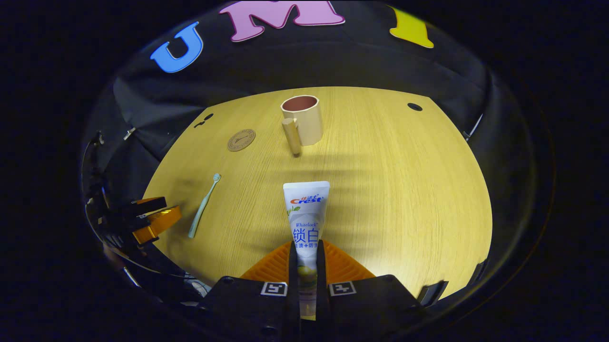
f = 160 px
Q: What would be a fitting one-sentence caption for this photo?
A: A gripper holds a tube of toothpaste over a table with a mug, a coaster and a toothbrush.
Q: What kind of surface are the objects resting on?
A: A light wood-grain tabletop
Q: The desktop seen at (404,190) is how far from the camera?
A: 23.7 cm.
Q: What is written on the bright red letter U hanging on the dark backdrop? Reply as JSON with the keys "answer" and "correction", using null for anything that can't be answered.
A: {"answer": null, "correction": "The letter U is blue, not bright red, and no writing is visible on it."}
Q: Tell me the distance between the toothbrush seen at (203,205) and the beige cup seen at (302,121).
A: 30.4 cm.
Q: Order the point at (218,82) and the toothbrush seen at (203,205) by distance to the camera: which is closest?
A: The toothbrush seen at (203,205).
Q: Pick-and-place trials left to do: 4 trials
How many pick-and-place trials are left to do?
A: 4 trials
